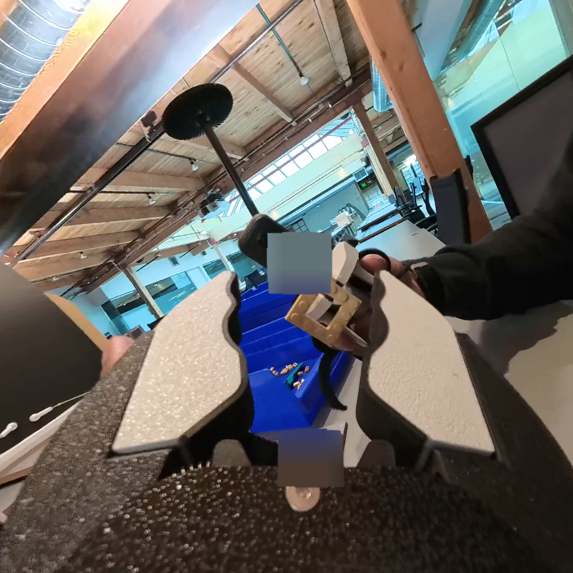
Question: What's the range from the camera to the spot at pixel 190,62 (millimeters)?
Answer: 2029

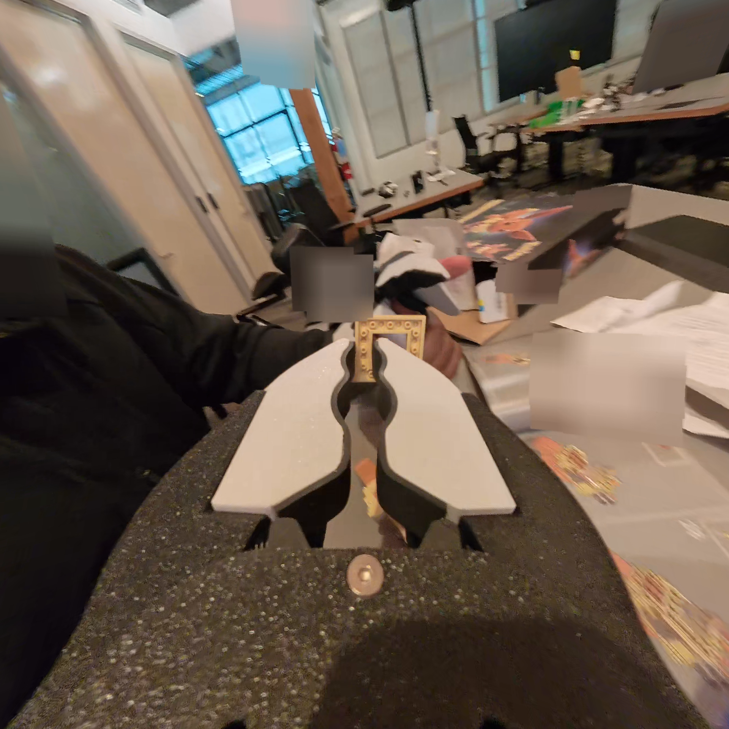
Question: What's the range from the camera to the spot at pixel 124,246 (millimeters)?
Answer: 2141

